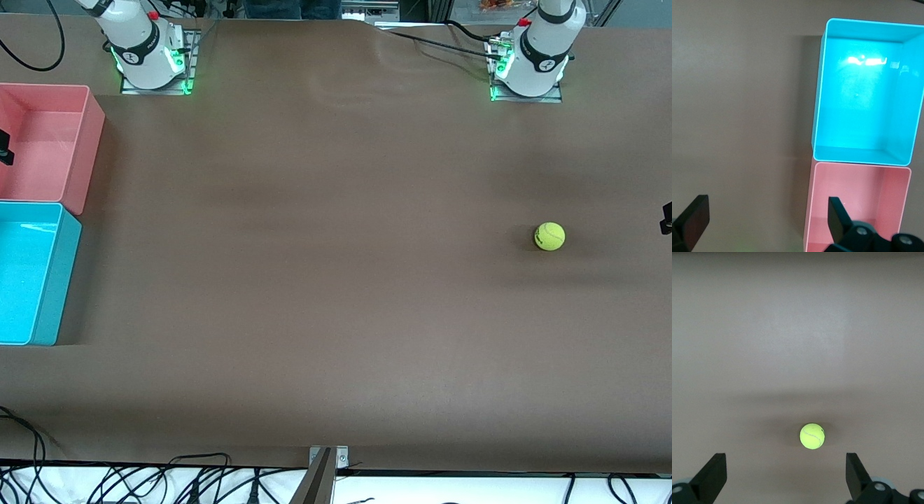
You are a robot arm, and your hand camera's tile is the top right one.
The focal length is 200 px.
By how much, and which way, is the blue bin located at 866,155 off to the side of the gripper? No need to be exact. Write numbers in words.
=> Right by twenty-four centimetres
